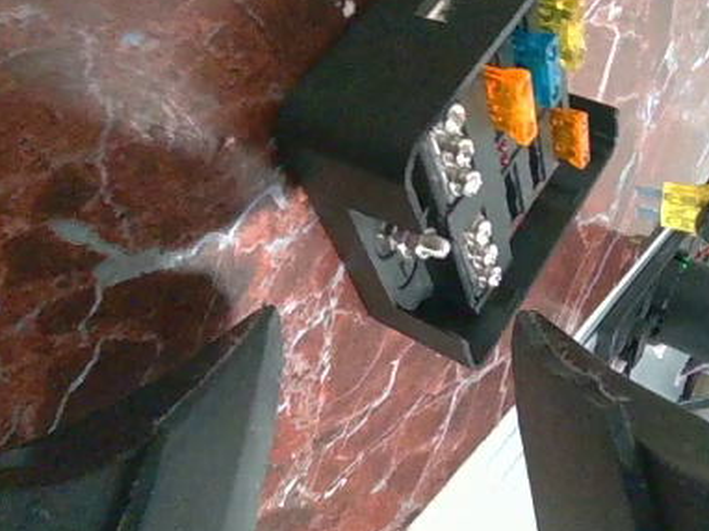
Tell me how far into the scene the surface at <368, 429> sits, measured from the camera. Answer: 22.4 centimeters.
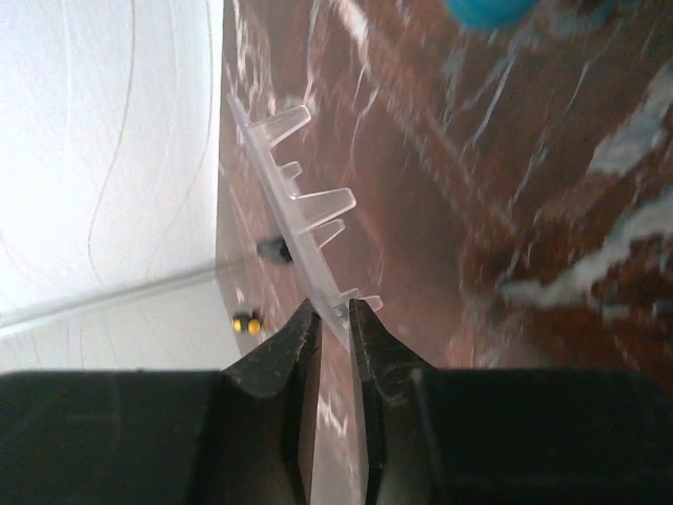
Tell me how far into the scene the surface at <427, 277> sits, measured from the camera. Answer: 14.9 centimeters.
